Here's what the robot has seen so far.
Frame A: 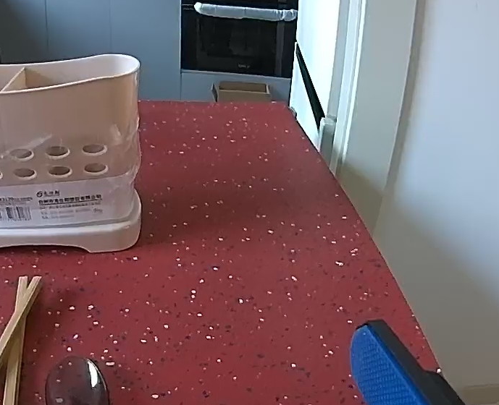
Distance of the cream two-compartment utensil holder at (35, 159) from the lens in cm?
Roughly 26.8 centimeters.
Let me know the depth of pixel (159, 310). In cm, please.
About 27.1 centimeters.
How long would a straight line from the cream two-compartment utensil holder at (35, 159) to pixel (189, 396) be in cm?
I get 17.9 centimeters.
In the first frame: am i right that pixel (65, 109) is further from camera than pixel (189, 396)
Yep
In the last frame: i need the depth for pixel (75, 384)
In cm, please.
I'd say 20.1 centimeters.
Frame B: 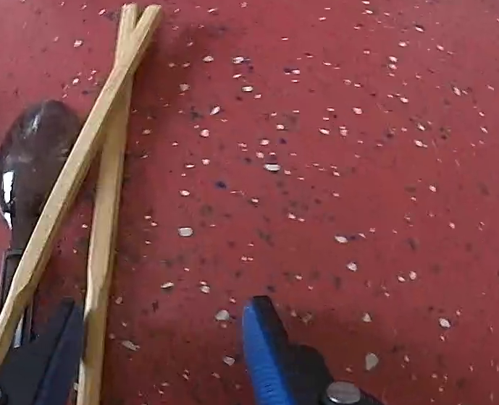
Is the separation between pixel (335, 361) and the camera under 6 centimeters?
Nope
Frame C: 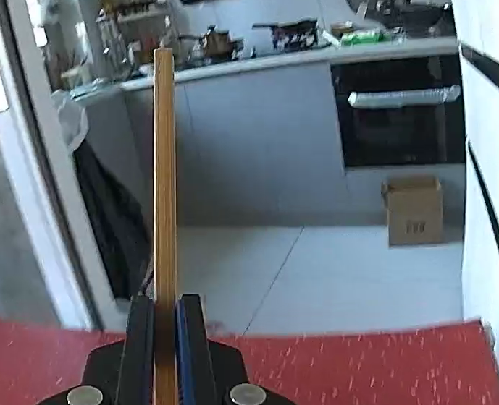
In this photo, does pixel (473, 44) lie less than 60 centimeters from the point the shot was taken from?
Nope
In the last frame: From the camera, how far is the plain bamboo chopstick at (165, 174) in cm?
Approximately 13.5 centimeters.
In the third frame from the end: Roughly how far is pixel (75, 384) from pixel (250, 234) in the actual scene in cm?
About 19.2 centimeters, straight-line.
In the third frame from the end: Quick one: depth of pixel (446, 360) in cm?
It's about 75.6 centimeters away.
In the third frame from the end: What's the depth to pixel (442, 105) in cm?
I'd estimate 53.6 centimeters.
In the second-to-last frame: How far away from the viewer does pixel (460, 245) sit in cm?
Roughly 14.8 centimeters.
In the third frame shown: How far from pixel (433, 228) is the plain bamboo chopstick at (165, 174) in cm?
Straight line: 173.1 centimeters.
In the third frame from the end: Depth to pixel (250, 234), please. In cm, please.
Looks like 35.8 centimeters.
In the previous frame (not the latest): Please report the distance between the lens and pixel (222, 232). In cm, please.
Depth: 14.2 centimeters.
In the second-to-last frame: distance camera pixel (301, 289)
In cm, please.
The camera is 13.6 centimeters from pixel (301, 289).
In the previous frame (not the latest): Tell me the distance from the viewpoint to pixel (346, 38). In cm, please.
18.3 centimeters, roughly.
